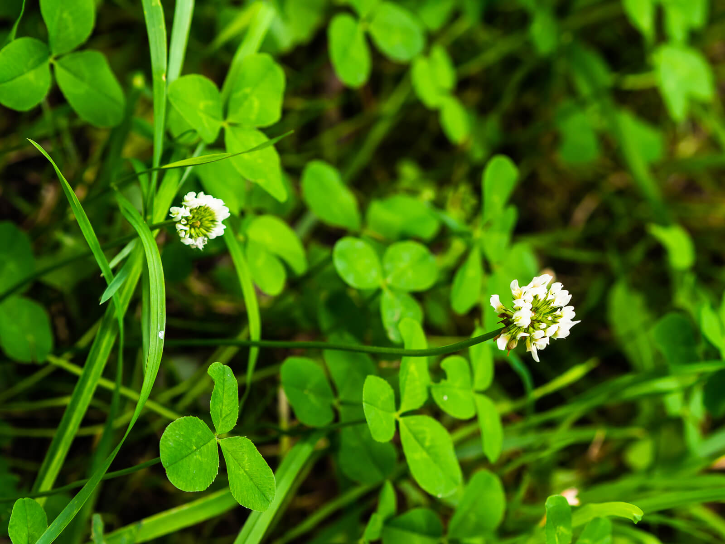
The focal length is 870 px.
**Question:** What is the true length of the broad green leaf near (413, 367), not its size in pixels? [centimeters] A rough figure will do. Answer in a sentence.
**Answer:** Measured end to end, the broad green leaf near (413, 367) is approximately 2 cm.

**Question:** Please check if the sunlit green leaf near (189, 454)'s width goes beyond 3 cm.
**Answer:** no

